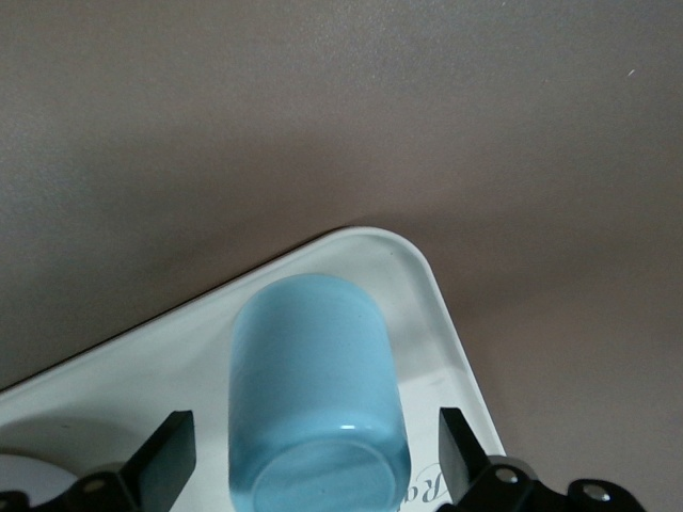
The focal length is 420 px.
Q1. What's the along-axis gap between the gripper tips and the tray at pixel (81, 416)? Measure in inches. Number only.
A1. 1.3

Q2. left or right of the gripper, the tray?
A2. left

